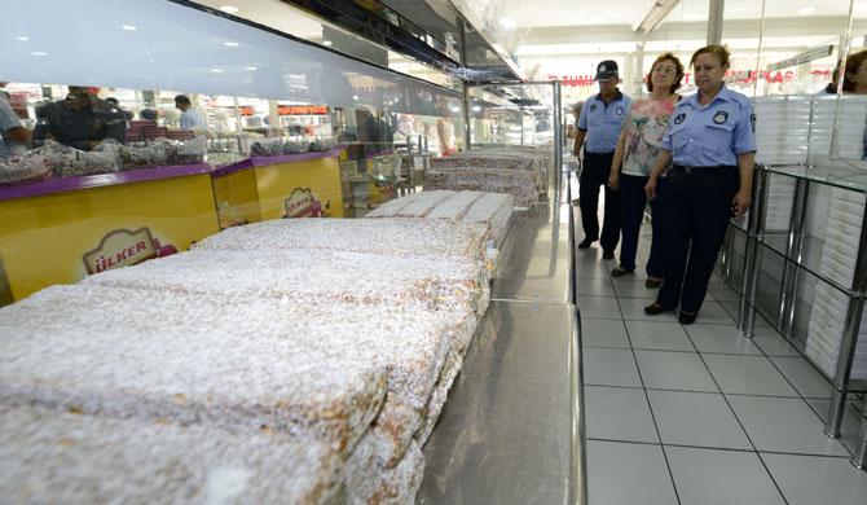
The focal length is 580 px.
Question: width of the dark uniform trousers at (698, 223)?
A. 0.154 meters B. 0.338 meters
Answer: B

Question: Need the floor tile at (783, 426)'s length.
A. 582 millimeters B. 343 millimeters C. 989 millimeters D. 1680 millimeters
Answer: A

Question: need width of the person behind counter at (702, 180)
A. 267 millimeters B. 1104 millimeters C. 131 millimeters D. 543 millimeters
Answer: D

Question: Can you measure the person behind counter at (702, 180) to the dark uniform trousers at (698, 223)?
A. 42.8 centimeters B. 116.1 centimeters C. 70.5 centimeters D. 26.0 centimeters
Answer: D

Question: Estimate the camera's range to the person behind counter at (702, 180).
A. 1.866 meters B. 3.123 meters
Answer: B

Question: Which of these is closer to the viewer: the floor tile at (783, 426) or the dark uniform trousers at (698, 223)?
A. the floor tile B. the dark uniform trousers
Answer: A

